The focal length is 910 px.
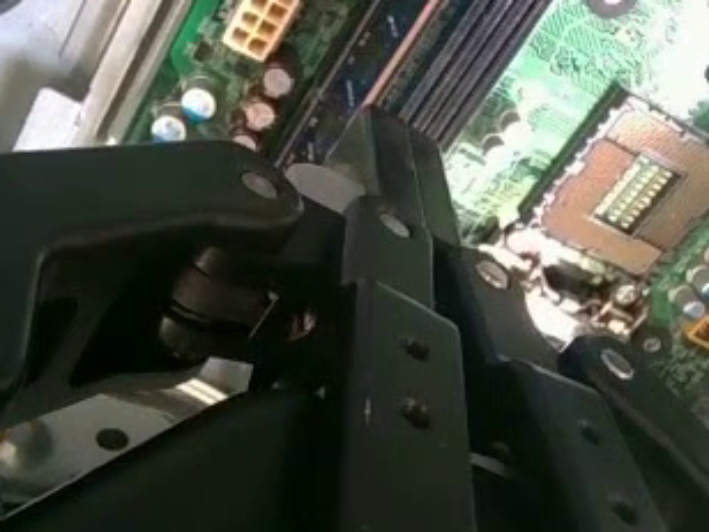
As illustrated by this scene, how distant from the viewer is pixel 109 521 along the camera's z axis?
2.71 inches

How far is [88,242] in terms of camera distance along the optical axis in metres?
0.087

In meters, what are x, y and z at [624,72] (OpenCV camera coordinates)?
(0.064, -0.046, 0.211)

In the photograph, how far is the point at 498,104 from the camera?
0.703 ft

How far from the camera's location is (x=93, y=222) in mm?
88

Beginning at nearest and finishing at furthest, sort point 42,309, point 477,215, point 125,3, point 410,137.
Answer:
point 42,309, point 410,137, point 125,3, point 477,215

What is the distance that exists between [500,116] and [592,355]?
0.358 ft

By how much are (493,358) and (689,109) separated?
0.140m

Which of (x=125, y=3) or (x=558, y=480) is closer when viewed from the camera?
(x=558, y=480)

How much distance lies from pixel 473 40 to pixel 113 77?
0.085m

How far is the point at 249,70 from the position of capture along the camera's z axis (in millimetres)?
202

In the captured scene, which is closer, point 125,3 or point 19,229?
point 19,229

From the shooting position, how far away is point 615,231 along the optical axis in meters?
0.235

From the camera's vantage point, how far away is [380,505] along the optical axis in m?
0.071

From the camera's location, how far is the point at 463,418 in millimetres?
85

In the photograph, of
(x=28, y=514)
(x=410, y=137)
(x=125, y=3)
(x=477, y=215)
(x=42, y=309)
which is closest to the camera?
(x=28, y=514)

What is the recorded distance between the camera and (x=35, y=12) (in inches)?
8.27

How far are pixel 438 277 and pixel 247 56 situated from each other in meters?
0.097

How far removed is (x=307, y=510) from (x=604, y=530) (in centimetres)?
2.5

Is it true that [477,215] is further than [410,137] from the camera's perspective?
Yes

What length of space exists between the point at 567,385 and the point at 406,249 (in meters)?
0.028

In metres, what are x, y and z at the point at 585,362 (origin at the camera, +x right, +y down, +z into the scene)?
(0.029, 0.012, 0.117)

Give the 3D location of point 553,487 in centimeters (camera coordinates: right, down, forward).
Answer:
(1.8, 2.0, 8.4)
